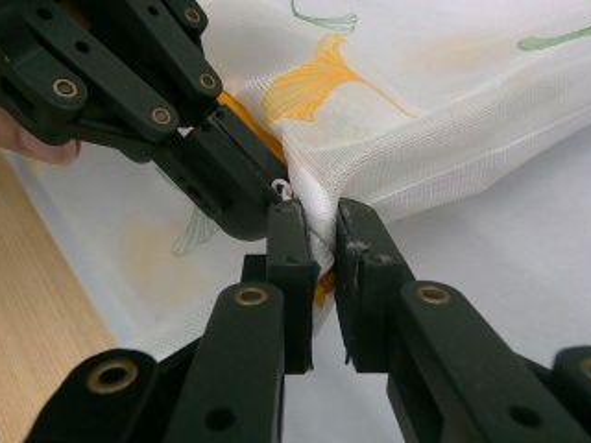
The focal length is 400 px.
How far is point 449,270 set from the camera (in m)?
0.152

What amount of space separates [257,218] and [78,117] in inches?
1.93

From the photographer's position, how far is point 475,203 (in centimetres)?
16.0

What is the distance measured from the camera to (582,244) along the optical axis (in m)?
0.146

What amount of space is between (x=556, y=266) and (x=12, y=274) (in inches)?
10.11

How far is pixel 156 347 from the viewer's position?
0.164 meters

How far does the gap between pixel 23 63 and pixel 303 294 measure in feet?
0.264

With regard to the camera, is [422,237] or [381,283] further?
[422,237]

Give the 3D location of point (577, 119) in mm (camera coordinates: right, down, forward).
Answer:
(106, -39, 150)

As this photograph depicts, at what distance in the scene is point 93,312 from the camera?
195mm

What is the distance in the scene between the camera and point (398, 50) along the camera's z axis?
7.83 inches

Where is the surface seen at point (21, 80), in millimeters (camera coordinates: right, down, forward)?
(-61, -31, 88)

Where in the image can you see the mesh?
(385, 155)

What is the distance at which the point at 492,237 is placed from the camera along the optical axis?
0.154 metres

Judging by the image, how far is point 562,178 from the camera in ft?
0.514

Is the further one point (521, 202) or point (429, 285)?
point (521, 202)

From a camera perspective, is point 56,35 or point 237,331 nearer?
point 237,331

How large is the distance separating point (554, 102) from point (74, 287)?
0.226m
